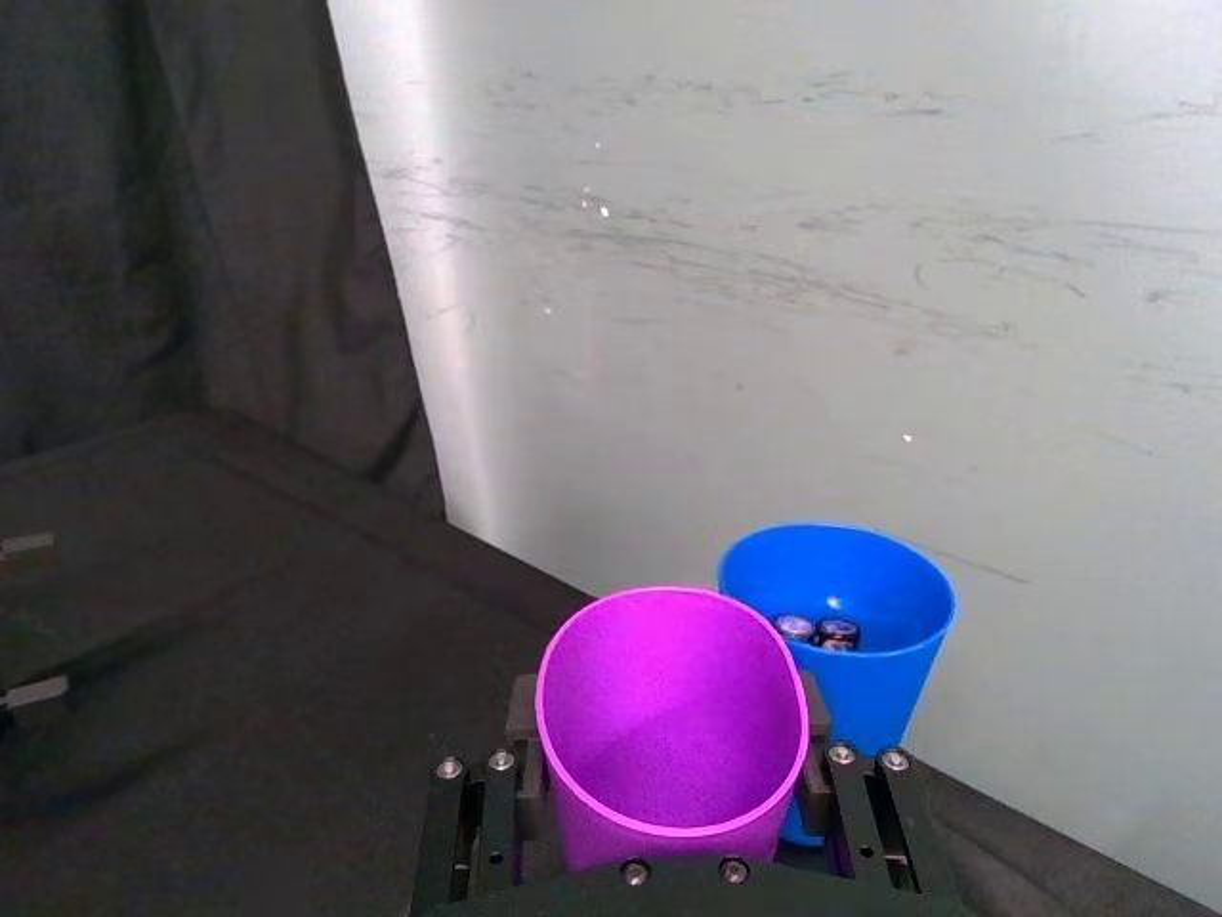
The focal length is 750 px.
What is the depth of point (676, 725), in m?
0.175
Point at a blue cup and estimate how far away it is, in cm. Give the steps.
Location: (869, 631)
Endpoints: (787, 524), (920, 694)
Apparent span = sqrt((920 - 787)**2 + (694 - 524)**2) = 216 px
Real span ~ 6.3 cm
Distance = focal length * real span / apparent span = 750 * 6.3 / 216 = 21.9 cm
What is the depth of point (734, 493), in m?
0.737
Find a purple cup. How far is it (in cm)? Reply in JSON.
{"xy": [669, 726], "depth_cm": 17.5}
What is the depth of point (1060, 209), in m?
0.468
